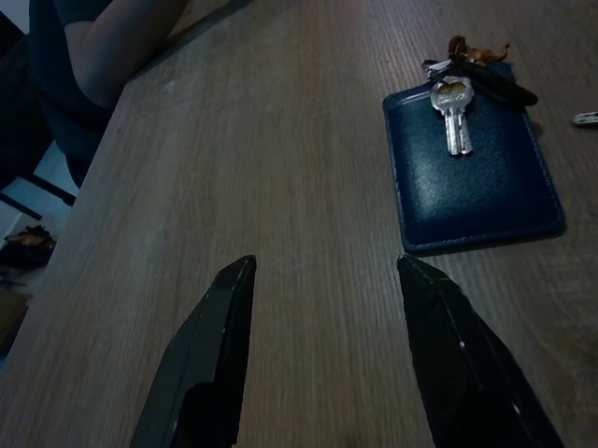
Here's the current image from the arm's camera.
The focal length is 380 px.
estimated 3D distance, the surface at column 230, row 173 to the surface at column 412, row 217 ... 0.155m
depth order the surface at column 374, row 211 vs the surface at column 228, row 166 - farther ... the surface at column 228, row 166
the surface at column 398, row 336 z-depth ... 0.174m
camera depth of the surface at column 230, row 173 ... 0.294m
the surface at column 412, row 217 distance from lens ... 0.198m
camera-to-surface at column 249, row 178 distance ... 0.281m
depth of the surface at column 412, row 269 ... 0.102m
